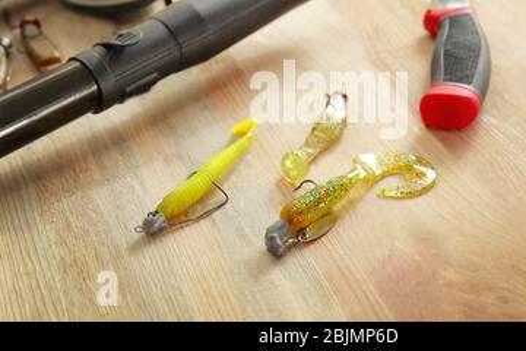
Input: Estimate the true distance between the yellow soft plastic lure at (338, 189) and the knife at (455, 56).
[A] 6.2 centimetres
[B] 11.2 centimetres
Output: B
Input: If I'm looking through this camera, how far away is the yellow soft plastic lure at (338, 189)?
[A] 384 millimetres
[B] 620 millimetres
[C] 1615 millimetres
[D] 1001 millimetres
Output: B
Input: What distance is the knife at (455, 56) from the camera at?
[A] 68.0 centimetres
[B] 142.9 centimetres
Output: A
